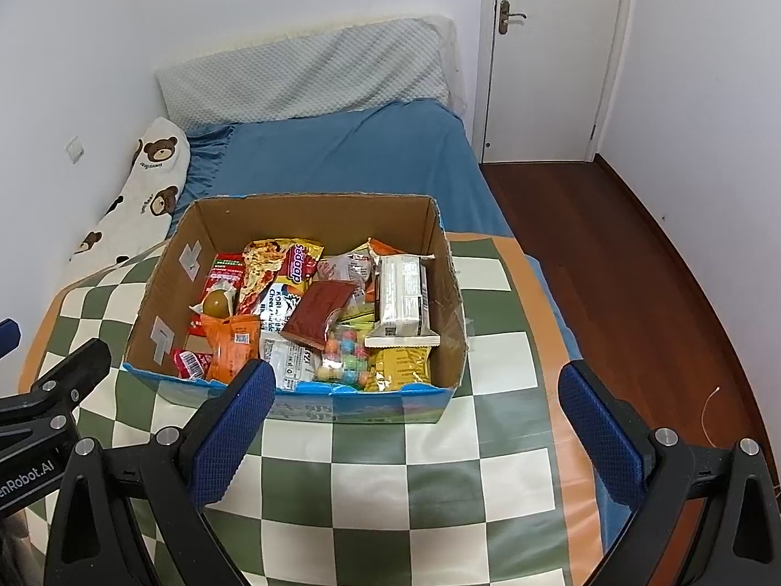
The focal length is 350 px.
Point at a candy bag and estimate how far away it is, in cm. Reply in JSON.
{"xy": [394, 367], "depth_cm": 42.1}
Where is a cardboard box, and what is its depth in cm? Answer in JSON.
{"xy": [214, 225], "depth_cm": 53.7}
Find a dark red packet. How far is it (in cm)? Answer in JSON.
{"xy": [320, 306], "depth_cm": 46.5}
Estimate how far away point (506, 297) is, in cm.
56.1
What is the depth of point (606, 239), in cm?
194.2
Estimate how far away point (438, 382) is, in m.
0.407
